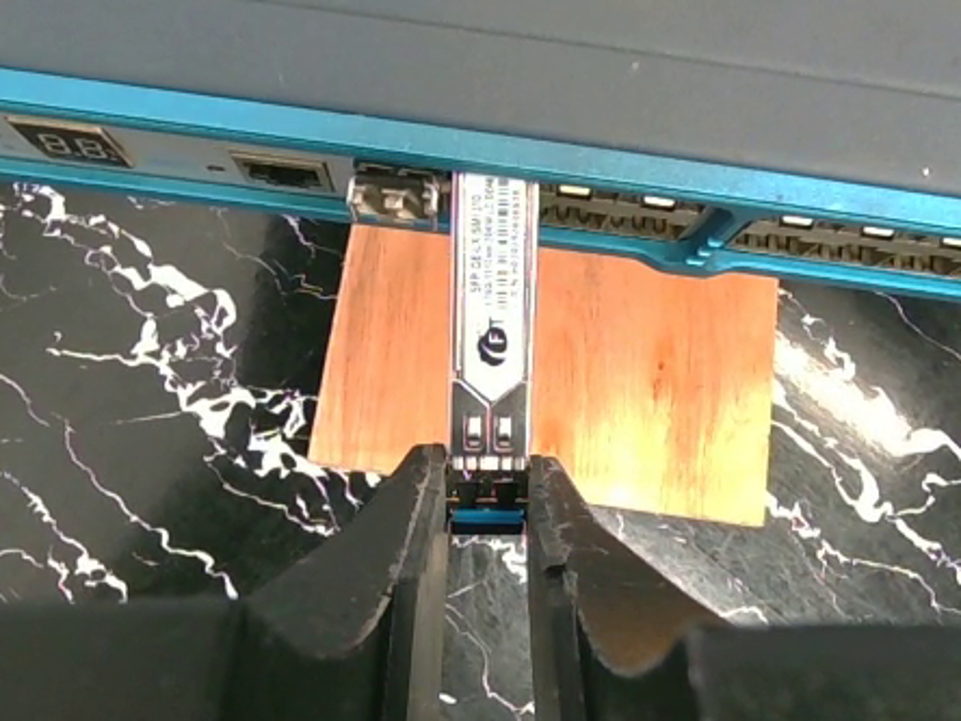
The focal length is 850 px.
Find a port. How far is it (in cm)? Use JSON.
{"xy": [273, 172], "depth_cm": 15.0}
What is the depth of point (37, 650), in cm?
3.3
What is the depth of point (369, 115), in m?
0.12
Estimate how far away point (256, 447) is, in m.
0.41
